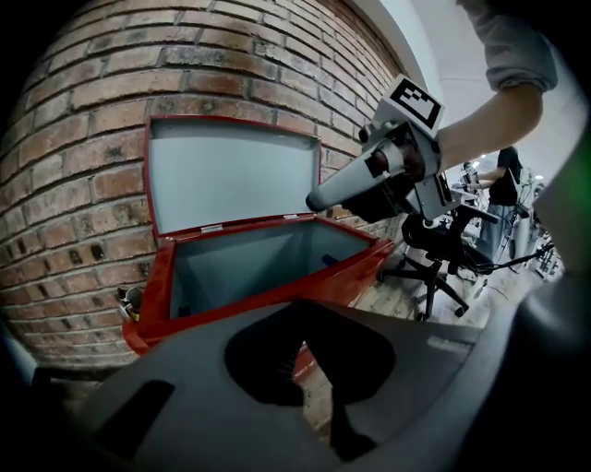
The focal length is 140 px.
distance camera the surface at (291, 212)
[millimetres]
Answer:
329 mm
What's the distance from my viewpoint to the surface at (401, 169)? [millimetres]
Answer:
114 mm
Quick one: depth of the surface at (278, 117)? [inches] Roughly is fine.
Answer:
10 in
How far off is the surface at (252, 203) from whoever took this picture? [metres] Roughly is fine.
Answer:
0.27 m
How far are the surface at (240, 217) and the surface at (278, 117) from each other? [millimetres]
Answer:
238 mm
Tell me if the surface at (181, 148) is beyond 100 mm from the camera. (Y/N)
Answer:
Y
